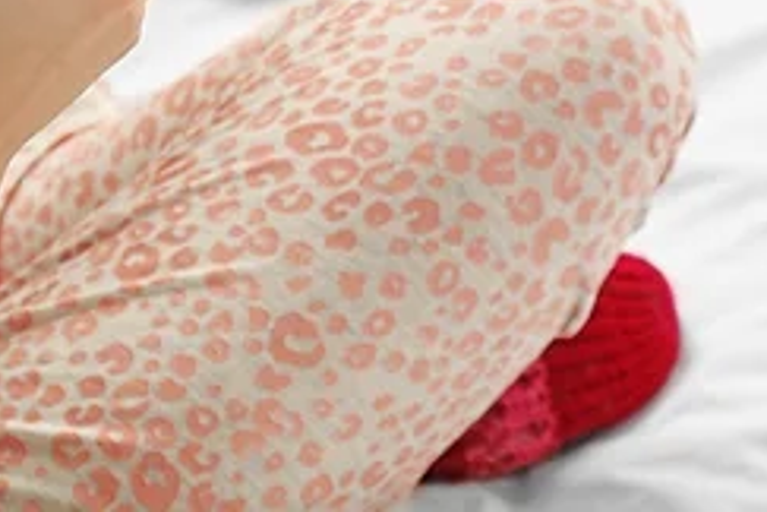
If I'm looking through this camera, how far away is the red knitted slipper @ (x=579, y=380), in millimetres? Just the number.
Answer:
1429
